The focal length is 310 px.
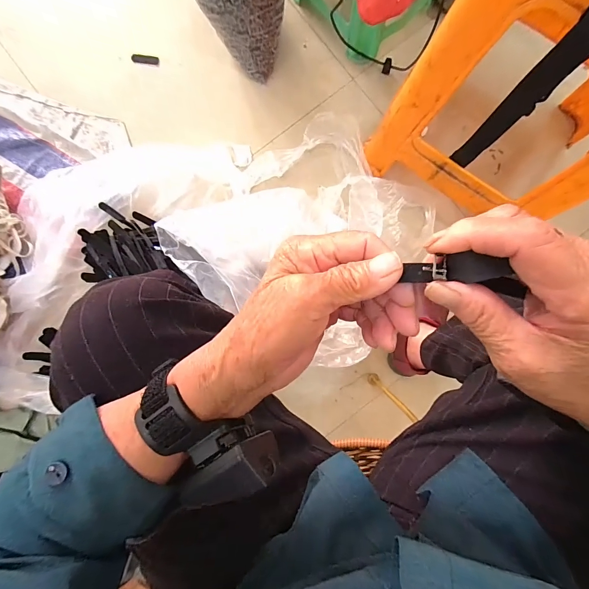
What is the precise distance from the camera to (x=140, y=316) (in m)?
0.23

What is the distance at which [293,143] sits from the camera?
2.243 feet

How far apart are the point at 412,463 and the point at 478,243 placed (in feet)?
0.95

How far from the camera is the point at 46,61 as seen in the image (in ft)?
2.36

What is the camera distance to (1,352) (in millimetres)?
675

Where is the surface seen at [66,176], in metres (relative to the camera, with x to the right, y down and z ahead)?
(-0.479, -0.247, 0.648)

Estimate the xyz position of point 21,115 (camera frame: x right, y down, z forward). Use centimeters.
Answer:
(-61.0, -39.9, 69.0)

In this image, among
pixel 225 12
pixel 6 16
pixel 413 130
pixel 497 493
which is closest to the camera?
pixel 497 493

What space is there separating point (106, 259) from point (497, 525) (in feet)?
2.38

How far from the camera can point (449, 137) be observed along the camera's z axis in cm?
69.7

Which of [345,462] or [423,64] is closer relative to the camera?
[345,462]

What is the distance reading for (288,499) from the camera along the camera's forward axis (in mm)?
299

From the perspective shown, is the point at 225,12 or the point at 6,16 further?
the point at 6,16

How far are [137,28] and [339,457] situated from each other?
98.1 cm

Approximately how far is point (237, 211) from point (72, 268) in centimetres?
37.3

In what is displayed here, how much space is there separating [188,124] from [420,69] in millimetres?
509

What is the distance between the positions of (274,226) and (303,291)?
0.50 m

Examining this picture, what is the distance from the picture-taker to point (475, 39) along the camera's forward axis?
37.2 centimetres

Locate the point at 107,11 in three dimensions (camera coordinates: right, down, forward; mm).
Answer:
(-440, -667, 726)

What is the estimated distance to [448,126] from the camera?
2.246ft

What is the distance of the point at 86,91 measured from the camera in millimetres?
712

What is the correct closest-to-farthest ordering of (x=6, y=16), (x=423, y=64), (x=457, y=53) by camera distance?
(x=457, y=53), (x=423, y=64), (x=6, y=16)
